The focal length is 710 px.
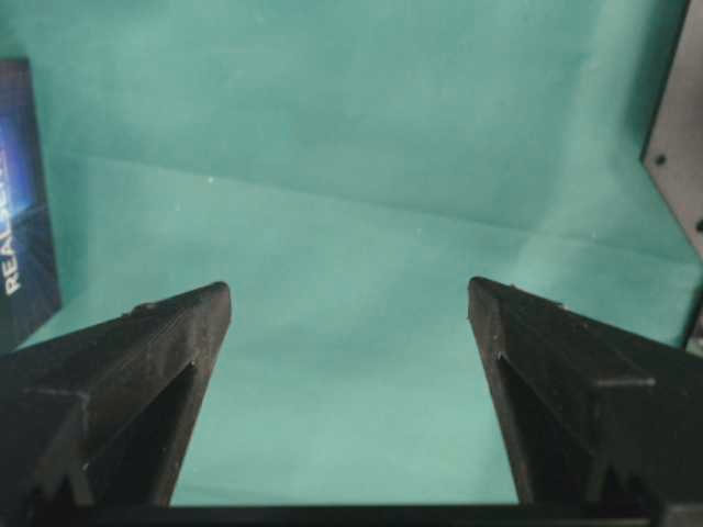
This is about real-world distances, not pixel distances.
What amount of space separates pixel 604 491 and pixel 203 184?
1.045 ft

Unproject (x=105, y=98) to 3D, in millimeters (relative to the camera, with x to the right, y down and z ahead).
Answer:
(-125, -91, 371)

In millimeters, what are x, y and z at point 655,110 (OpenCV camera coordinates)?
(140, -74, 324)

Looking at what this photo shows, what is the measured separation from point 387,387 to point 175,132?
0.183m

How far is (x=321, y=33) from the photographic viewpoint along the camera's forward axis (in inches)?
13.66

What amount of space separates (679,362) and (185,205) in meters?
0.322

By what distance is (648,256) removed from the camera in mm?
365

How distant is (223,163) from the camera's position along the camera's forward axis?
37.6 cm

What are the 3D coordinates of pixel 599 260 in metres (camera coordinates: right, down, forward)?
(0.130, -0.006, 0.370)

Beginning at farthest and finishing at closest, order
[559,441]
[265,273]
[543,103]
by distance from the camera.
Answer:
[265,273], [543,103], [559,441]

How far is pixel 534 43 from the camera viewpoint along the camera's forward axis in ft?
1.106

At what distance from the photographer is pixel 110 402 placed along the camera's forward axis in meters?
0.104

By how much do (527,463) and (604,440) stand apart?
3.5cm

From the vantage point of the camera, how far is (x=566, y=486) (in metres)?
0.116

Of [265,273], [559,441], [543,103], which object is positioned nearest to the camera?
[559,441]

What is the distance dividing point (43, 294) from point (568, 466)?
0.344 meters

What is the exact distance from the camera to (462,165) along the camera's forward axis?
14.24 inches

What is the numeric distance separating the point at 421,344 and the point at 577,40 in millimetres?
176

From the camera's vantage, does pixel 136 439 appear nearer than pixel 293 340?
Yes

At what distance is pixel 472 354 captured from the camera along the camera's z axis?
15.66 inches

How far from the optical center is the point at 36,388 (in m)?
0.093

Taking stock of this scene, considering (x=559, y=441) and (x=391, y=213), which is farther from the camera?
(x=391, y=213)
